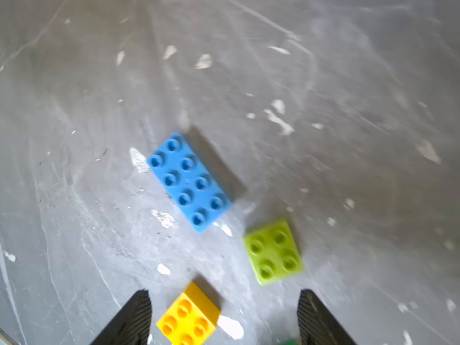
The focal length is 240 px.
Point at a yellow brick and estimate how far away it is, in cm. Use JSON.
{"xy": [188, 320], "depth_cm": 16.7}
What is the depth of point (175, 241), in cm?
19.0
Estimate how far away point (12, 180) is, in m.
0.216
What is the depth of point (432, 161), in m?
0.160
